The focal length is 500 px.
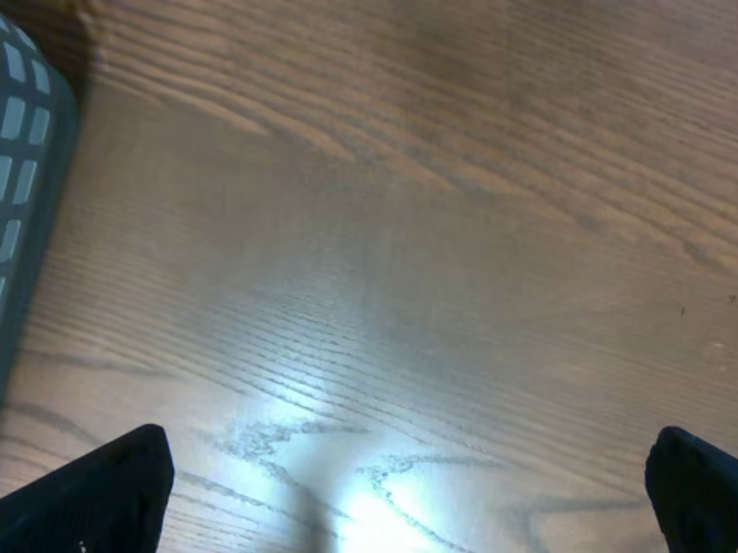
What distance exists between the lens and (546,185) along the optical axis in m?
0.344

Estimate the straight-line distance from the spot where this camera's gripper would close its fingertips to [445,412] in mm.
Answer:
278

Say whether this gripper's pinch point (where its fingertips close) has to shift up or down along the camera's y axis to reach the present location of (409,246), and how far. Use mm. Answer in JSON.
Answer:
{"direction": "up", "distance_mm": 55}

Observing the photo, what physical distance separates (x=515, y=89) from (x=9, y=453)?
0.448 m

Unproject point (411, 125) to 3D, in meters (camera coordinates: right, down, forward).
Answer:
(0.030, -0.105, 0.346)

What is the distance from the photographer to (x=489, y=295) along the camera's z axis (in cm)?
35.2

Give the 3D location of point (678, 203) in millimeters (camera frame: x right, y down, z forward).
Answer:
(222, -52, 339)

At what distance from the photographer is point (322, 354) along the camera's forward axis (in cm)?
36.2

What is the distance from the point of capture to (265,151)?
13.89 inches

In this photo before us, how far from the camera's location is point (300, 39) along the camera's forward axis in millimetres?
345

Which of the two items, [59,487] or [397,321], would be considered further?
[397,321]

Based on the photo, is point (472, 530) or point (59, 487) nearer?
point (59, 487)

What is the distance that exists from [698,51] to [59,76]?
43.3 cm

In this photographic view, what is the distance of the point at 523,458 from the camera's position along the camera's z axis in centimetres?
36.1

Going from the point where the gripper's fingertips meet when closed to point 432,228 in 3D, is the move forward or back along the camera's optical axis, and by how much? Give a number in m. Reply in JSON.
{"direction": "forward", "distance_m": 0.256}

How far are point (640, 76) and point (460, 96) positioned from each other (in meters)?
0.127

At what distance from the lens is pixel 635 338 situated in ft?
1.145

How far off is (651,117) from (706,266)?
0.115 m

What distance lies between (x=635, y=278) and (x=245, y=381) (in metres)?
0.291

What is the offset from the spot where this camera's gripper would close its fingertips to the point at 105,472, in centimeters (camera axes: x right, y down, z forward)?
(-4.7, -0.4, -1.6)

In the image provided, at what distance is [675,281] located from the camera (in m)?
0.344

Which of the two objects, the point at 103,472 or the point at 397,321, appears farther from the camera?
the point at 397,321

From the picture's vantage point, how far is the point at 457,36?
1.112ft

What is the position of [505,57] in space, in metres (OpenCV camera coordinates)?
(0.094, -0.152, 0.338)

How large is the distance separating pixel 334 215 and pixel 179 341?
0.143 meters
